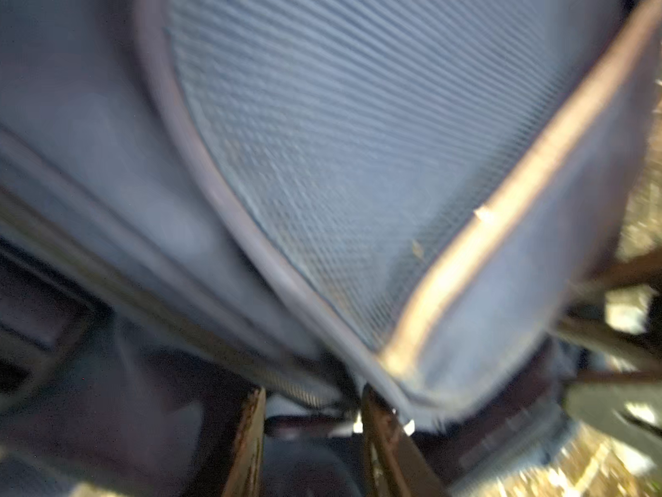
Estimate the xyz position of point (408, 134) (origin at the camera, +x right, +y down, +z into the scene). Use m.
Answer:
(0.019, -0.027, 0.071)

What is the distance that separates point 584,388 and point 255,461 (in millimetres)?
114

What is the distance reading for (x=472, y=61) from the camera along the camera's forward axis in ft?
0.26

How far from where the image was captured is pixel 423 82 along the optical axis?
0.228 feet

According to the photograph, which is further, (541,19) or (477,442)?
(477,442)

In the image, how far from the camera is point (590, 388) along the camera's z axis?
10.5 centimetres

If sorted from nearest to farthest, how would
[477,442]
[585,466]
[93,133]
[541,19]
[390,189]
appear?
[93,133] → [390,189] → [541,19] → [477,442] → [585,466]

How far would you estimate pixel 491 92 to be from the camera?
0.08 m

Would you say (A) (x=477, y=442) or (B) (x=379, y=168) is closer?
(B) (x=379, y=168)

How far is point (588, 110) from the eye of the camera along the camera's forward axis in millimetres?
99

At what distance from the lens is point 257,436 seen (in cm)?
8.1

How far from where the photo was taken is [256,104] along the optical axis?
5.2cm

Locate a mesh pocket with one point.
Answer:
(351,150)

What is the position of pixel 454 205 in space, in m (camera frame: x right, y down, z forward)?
(0.034, -0.011, 0.081)

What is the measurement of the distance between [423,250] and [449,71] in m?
0.04

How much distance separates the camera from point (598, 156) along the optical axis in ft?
0.35

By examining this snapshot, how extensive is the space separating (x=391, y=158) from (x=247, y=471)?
0.274 feet
